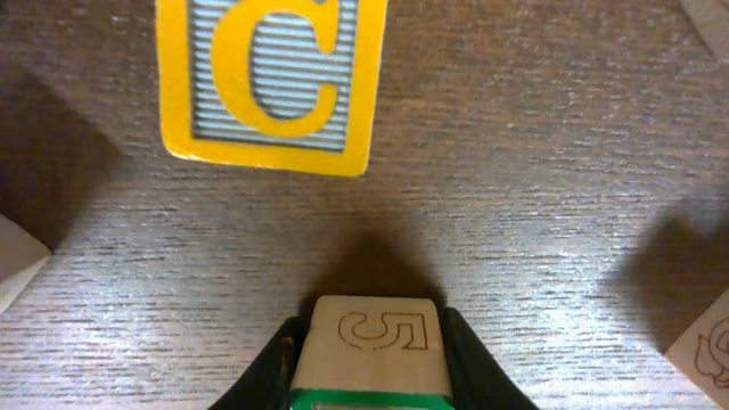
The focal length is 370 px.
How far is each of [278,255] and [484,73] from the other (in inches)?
2.60

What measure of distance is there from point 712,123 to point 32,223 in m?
0.165

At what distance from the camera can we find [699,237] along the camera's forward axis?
3.67 inches

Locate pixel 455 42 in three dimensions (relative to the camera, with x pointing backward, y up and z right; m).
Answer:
(-0.080, 0.036, 0.020)

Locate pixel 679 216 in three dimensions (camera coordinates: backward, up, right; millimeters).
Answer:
(-92, -3, 80)

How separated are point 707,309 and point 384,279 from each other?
0.087 meters

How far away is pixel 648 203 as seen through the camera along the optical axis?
0.300ft

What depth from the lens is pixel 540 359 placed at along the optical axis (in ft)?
0.339

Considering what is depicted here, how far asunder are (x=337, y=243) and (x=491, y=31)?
0.197 ft

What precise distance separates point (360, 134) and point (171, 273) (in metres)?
0.061

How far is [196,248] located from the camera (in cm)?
9.4

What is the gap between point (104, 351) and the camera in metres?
0.102

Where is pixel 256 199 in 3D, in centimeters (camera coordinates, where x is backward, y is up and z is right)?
(-9.1, 0.2, -2.6)

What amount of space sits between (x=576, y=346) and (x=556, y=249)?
0.102ft

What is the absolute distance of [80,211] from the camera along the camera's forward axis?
3.50 inches

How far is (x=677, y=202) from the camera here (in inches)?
3.64

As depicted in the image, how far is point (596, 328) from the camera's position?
0.100 metres

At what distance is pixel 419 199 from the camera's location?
0.091m
